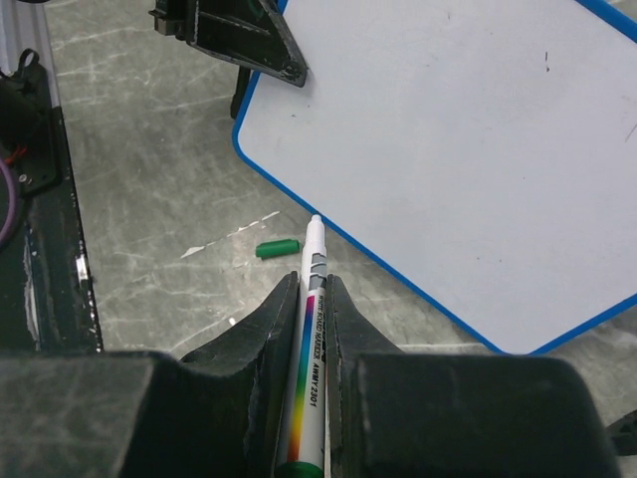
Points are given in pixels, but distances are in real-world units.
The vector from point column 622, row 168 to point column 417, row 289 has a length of 15.5 cm.
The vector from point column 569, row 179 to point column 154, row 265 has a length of 37.1 cm.
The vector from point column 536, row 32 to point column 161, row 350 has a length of 38.4 cm.
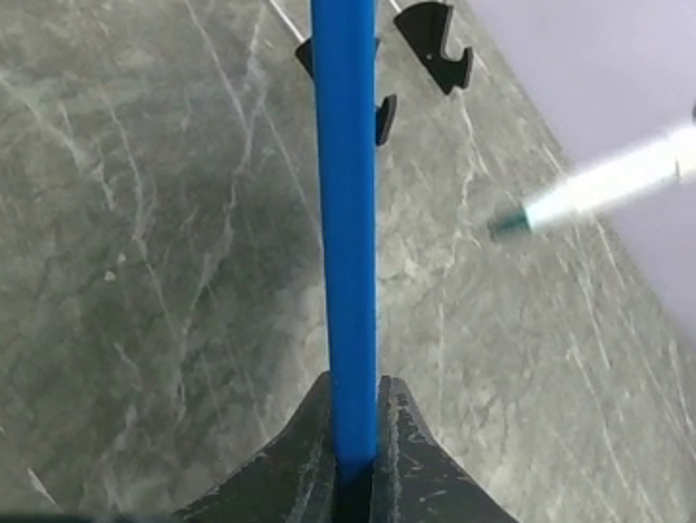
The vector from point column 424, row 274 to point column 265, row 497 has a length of 36.3 cm.
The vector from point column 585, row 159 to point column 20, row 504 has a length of 62.9 cm.
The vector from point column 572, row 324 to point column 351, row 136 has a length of 51.2 cm.
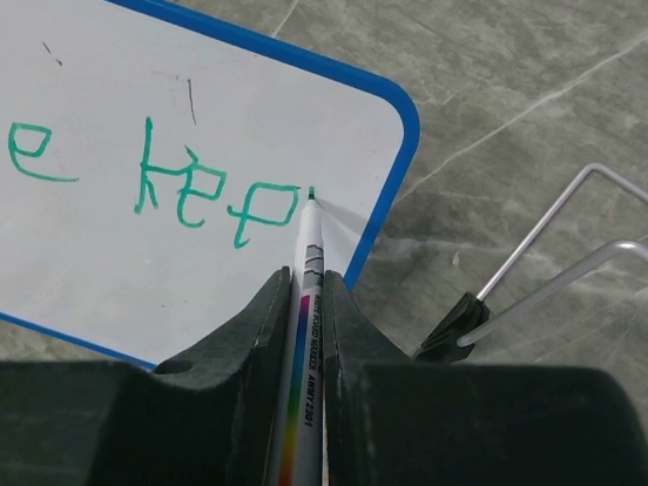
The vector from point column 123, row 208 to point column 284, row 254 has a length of 7.9 cm.
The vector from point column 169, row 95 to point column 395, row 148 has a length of 9.1 cm.
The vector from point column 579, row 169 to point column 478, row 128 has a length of 6.1 cm.
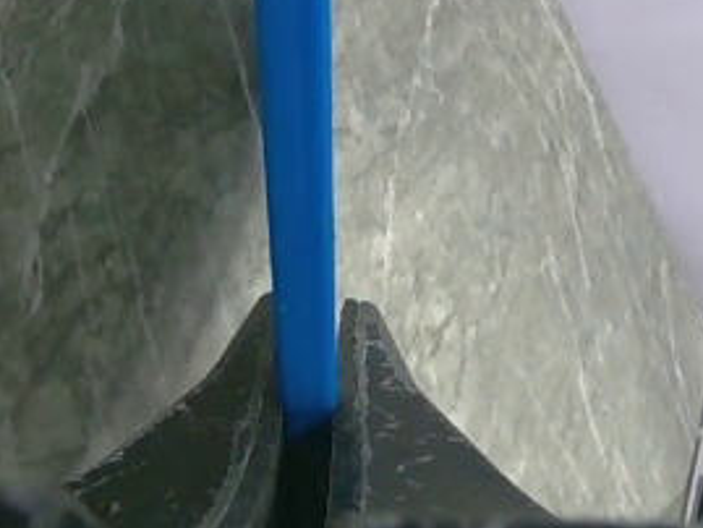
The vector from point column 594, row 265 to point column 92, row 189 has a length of 37.7 cm.
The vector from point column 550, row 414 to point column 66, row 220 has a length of 28.3 cm.
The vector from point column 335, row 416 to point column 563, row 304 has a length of 45.1 cm.
